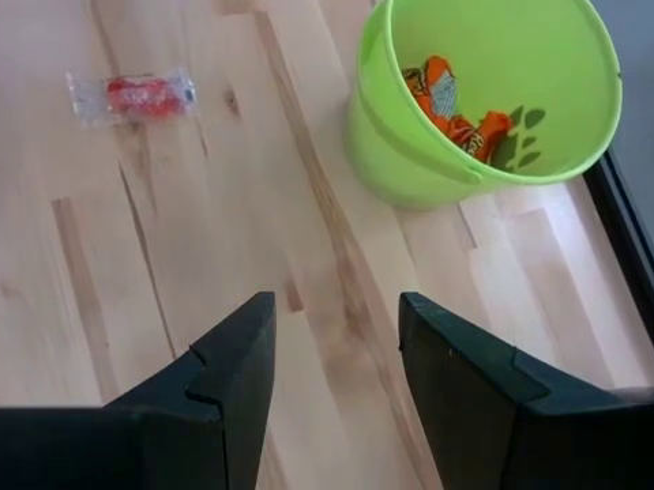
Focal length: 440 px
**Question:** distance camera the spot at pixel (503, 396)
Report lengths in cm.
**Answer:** ~6.2 centimeters

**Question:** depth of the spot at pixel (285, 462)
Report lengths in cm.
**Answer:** ~27.2 centimeters

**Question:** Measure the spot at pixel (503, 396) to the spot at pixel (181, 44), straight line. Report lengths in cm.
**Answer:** ~32.1 centimeters

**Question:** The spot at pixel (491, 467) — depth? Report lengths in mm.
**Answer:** ~67 millimeters

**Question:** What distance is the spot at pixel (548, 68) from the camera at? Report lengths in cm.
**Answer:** ~29.4 centimeters

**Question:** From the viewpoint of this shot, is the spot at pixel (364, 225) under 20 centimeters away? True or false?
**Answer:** false

